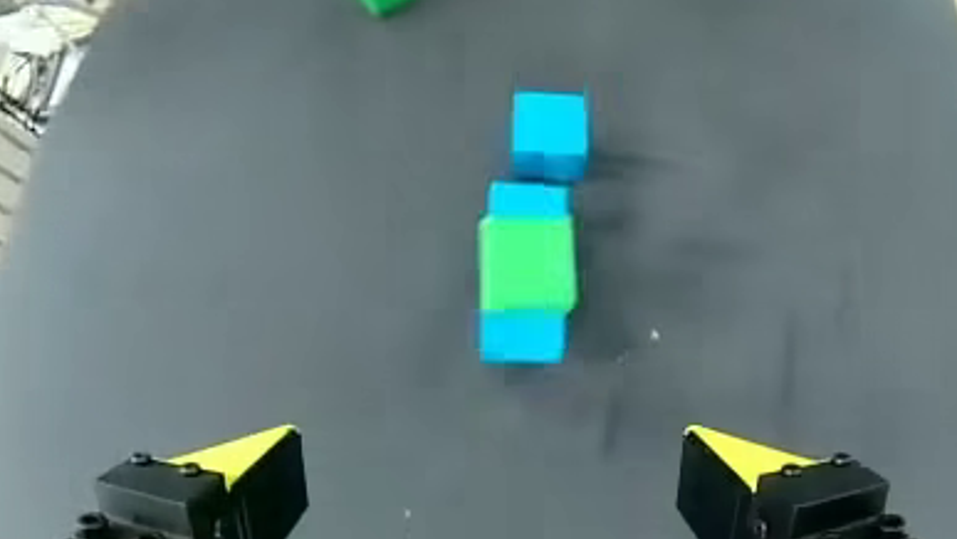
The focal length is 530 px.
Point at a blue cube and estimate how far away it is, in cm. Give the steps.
Position in the image: (547, 119)
Edges: (513, 137), (587, 137)
Span in the image = 587 - 513 = 74 px
Physical span ≈ 3.1 cm
Depth = focal length · physical span / span in the image = 530 · 3.1 / 74 = 22.2 cm
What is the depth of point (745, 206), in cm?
23.9
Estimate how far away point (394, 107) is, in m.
0.248
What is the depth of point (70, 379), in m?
0.203
